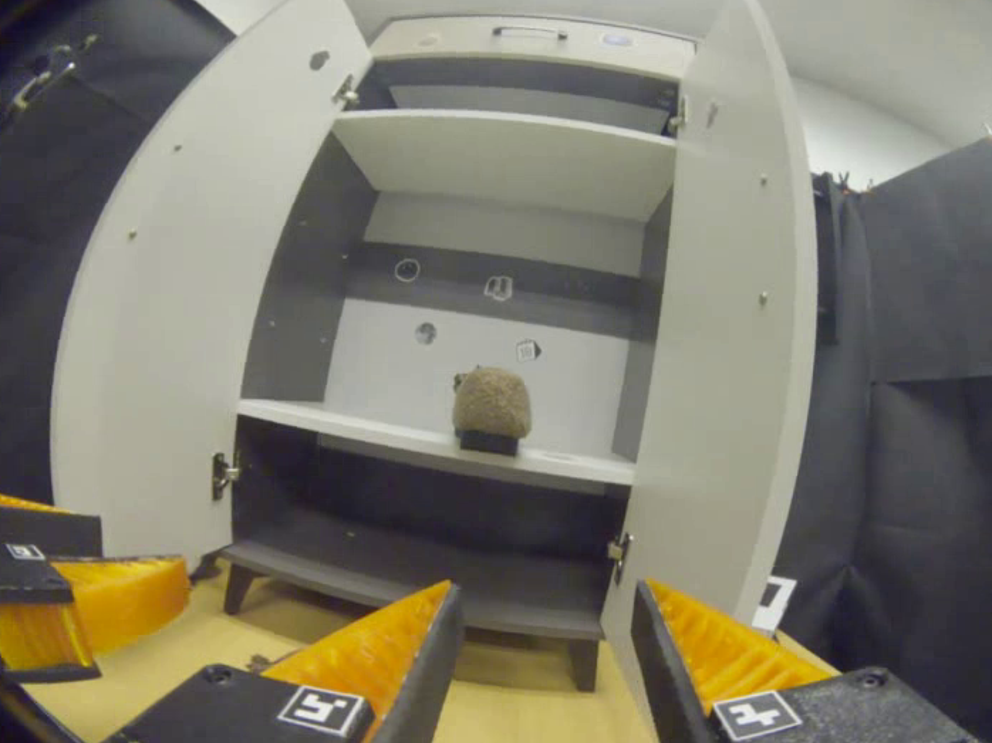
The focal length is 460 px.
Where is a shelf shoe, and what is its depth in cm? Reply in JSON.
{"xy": [491, 404], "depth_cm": 39.9}
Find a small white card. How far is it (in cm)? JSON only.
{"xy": [771, 603], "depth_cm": 60.3}
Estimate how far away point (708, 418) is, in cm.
30.4
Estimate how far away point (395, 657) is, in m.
0.096
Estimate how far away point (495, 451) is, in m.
0.414
